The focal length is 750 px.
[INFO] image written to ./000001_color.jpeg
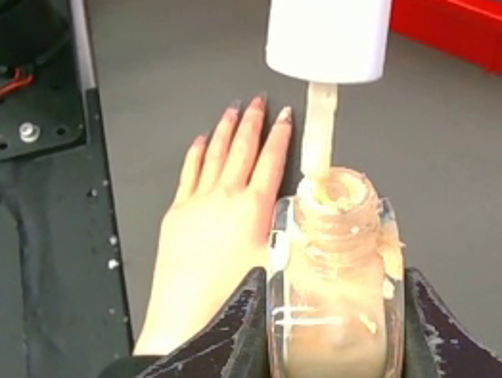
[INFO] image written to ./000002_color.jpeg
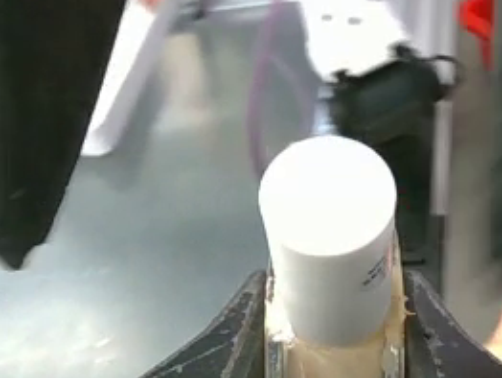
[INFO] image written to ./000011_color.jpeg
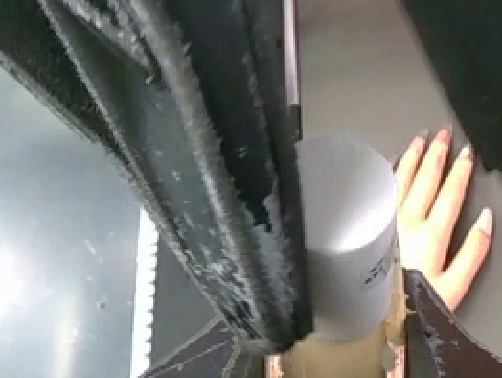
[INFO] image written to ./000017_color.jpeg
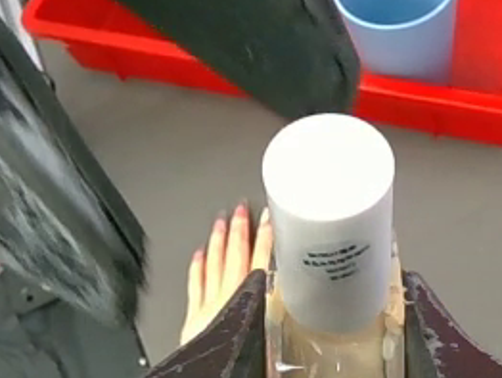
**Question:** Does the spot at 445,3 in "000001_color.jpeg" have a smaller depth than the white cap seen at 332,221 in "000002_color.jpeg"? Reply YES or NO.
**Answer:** NO.

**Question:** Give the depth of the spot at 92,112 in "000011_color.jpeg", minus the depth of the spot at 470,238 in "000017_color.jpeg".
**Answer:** -45.2 cm.

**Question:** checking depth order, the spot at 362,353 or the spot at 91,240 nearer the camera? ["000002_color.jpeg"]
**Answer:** The spot at 362,353.

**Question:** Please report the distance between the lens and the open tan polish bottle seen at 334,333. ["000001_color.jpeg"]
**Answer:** 10.7 cm.

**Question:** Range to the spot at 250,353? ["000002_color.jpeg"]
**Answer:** 10.4 cm.

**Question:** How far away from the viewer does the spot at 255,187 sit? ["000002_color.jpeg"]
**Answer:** 70.9 cm.

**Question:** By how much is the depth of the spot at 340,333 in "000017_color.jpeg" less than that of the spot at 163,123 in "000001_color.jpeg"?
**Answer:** 43.8 cm.

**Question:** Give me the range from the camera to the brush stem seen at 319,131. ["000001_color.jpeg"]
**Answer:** 10.4 cm.

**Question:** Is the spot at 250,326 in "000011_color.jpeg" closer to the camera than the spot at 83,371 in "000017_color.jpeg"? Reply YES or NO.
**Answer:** YES.

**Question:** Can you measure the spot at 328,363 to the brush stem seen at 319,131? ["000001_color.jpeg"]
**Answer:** 3.3 cm.

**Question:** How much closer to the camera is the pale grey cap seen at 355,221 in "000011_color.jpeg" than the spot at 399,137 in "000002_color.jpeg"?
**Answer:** 49.5 cm.

